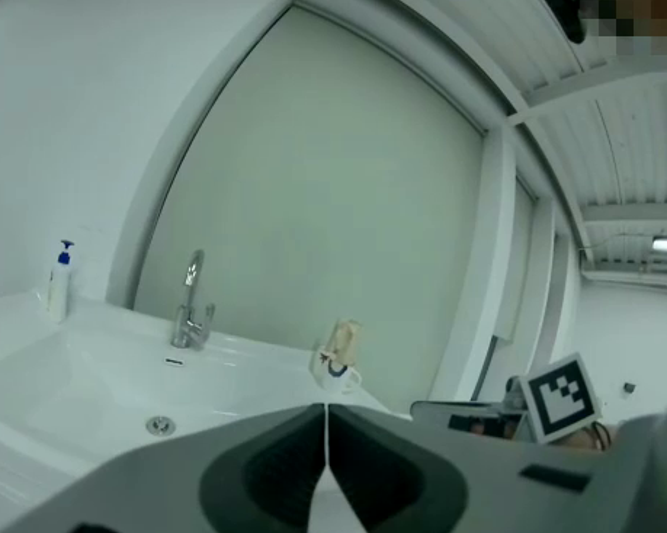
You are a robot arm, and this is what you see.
Q1. Camera distance of the spot at (404, 160)?
(A) 1065 millimeters
(B) 270 millimeters
(C) 536 millimeters
(D) 136 millimeters
A1. (A) 1065 millimeters

Q2. Find the distance between the spot at (355, 308) and the spot at (330, 185).
(A) 1060 millimeters
(B) 528 millimeters
(C) 263 millimeters
(D) 2131 millimeters
A2. (B) 528 millimeters

Q3. Estimate the distance from the camera to the spot at (398, 343).
(A) 2249 millimeters
(B) 1025 millimeters
A3. (B) 1025 millimeters

Q4. Please tell me whether the spot at (330, 185) or the spot at (474, 382) is farther from the camera.
(A) the spot at (474, 382)
(B) the spot at (330, 185)
A4. (A) the spot at (474, 382)

Q5. Measure how far the spot at (398, 343) and the spot at (371, 275) are from each other.
(A) 1482 millimeters
(B) 755 millimeters
(C) 385 millimeters
A5. (C) 385 millimeters

